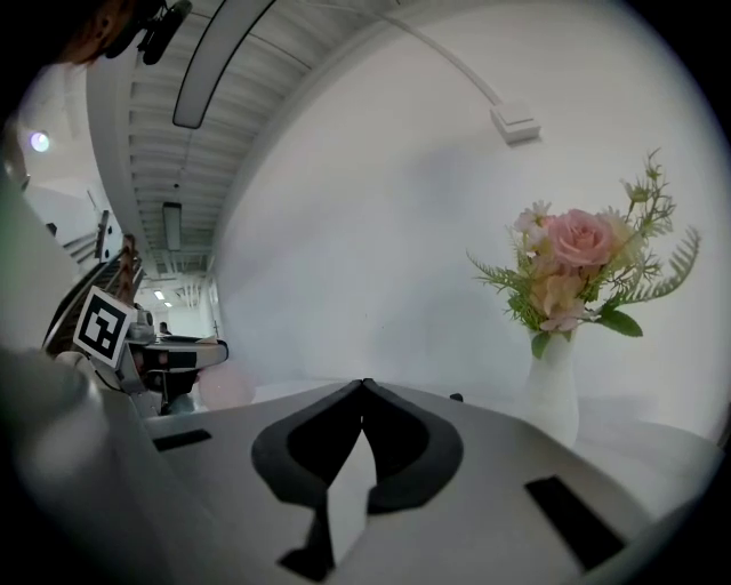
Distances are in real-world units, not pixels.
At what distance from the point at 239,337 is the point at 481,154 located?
6.568 feet

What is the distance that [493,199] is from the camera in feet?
0.94

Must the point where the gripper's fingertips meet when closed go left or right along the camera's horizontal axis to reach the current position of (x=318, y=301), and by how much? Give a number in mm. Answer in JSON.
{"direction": "left", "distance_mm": 172}

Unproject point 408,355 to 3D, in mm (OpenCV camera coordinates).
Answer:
(112, 164, 434)

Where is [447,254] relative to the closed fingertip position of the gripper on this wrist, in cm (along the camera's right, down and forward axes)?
(18.8, -14.1, 25.3)

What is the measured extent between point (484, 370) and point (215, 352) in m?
0.49

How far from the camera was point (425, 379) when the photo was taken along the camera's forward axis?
16.11 inches

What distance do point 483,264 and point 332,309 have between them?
0.46 metres

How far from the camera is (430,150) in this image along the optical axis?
34.5cm

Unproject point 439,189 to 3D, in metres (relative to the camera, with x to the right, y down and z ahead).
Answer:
(0.171, -0.245, 0.350)

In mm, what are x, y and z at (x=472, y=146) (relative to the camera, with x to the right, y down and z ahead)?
(244, -338, 287)

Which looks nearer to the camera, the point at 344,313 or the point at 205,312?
the point at 344,313

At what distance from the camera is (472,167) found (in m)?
0.30

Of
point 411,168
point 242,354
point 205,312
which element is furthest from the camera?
point 205,312

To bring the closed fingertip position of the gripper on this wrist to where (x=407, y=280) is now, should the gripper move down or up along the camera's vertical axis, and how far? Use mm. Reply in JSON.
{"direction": "up", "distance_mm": 86}

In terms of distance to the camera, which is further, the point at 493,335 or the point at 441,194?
the point at 441,194

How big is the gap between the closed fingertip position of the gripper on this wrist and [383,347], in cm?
39.0

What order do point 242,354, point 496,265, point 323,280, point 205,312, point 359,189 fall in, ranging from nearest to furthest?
point 496,265 < point 359,189 < point 323,280 < point 242,354 < point 205,312

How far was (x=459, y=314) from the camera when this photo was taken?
35.4cm

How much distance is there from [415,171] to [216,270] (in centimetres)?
273.6

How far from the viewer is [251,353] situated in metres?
1.22

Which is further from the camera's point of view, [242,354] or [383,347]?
[242,354]

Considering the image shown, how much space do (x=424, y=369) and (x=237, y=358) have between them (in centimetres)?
210.2

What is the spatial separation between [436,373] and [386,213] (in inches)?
17.10

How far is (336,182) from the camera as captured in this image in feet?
1.74

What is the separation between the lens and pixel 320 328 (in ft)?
2.09

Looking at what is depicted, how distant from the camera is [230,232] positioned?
55.27 inches
